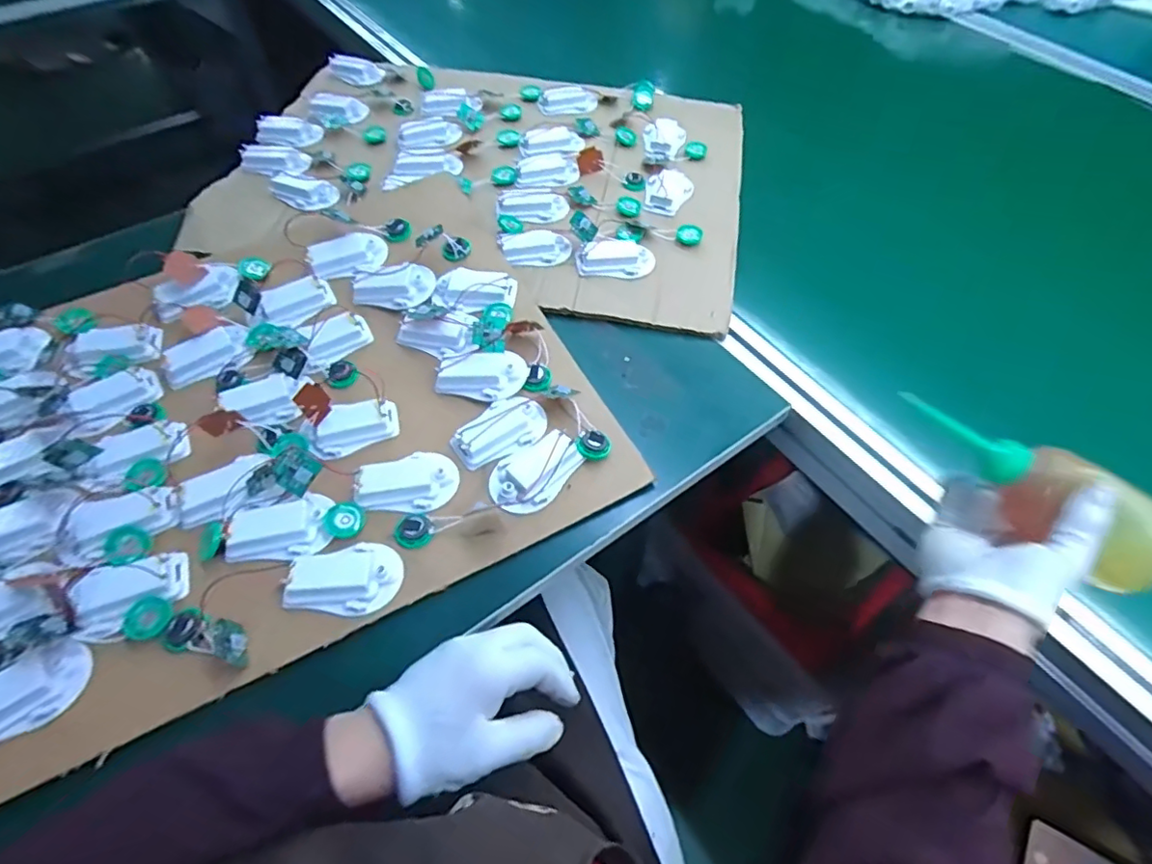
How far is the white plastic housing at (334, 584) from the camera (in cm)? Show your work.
Edges: (283, 581), (403, 581)
True size ≈ 8.6 cm
Size in pixels = 403 - 283 = 120 px
Focal length ≈ 590 px
Distance = focal length · true size / size in pixels = 590 · 8.6 / 120 = 42.3 cm
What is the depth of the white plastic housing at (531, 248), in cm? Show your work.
Edges: (499, 246), (573, 246)
True size ≈ 7.7 cm
Size in pixels = 573 - 499 = 74 px
Distance = focal length · true size / size in pixels = 590 · 7.7 / 74 = 61.4 cm
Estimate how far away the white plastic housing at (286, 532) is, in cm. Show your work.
Edges: (226, 535), (335, 504)
True size ≈ 8.5 cm
Size in pixels = √((335 - 226)² + (535 - 504)²) = 113 px
Distance = focal length · true size / size in pixels = 590 · 8.5 / 113 = 44.4 cm
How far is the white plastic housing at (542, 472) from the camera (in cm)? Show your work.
Edges: (491, 500), (579, 450)
True size ≈ 7.9 cm
Size in pixels = √((579 - 491)² + (500 - 450)²) = 101 px
Distance = focal length · true size / size in pixels = 590 · 7.9 / 101 = 46.1 cm
